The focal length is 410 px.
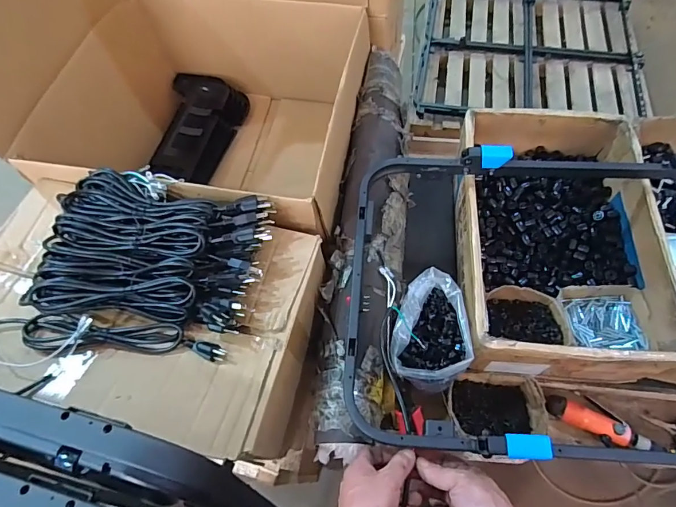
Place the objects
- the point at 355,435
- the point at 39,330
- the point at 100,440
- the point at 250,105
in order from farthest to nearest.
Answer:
1. the point at 250,105
2. the point at 39,330
3. the point at 355,435
4. the point at 100,440

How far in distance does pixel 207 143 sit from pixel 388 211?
55.3 centimetres

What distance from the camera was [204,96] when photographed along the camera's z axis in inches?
43.47

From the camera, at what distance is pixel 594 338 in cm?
73.9

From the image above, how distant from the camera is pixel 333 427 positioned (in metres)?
0.59

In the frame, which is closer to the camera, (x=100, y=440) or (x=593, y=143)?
(x=100, y=440)

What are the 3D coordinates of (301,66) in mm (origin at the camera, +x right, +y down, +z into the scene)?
(-95, -498, 1103)

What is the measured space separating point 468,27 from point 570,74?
1.988 ft

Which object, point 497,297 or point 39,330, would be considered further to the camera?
point 497,297

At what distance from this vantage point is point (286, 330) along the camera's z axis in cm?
61.0

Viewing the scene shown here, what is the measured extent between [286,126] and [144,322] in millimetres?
679

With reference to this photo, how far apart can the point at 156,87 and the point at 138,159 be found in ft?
0.79

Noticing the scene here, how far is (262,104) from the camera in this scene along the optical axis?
1.17 meters

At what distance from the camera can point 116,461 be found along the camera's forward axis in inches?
16.61

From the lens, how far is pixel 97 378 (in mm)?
608

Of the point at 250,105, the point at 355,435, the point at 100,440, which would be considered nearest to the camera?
the point at 100,440

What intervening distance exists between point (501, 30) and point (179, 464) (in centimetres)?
250.2

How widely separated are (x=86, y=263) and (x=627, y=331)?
94.3 cm

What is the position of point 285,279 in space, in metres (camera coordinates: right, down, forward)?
(-0.081, 0.041, 0.654)

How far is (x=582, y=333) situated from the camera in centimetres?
74.8

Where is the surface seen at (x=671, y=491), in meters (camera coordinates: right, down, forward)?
(0.982, 0.701, 1.137)

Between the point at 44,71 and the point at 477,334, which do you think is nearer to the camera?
the point at 477,334

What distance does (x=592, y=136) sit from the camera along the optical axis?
0.88 m
